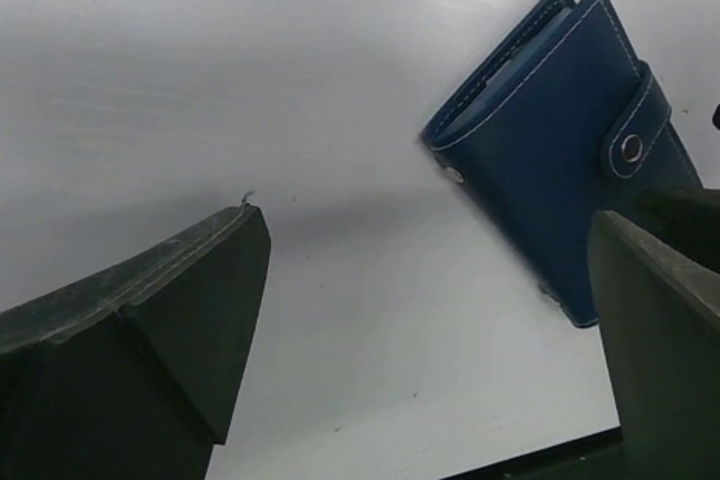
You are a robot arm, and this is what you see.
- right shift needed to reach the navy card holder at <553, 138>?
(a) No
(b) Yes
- (b)
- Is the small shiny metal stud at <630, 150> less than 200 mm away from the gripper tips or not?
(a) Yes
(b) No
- (a)
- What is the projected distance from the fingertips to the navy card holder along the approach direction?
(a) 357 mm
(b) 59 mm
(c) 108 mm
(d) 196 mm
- (b)
